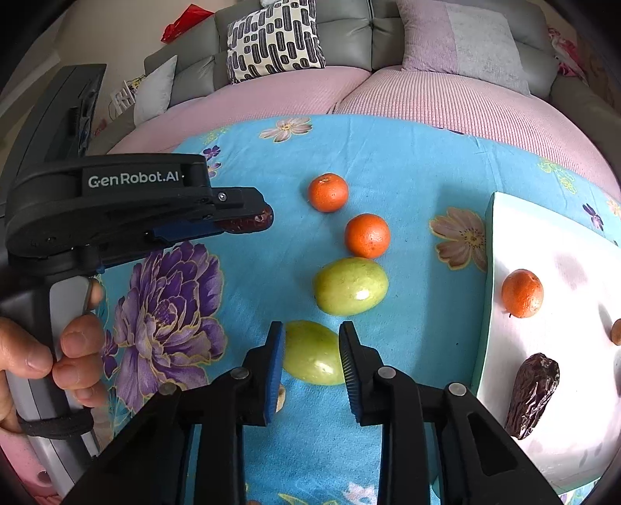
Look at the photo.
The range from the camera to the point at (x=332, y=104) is 45.2 centimetres.
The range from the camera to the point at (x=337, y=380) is 12.2 centimetres.
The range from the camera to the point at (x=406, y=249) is 18.1 centimetres.
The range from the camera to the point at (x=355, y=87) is 55.1 centimetres.
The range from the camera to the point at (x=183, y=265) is 22.3 centimetres.
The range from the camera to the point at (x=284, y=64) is 58.5 centimetres.
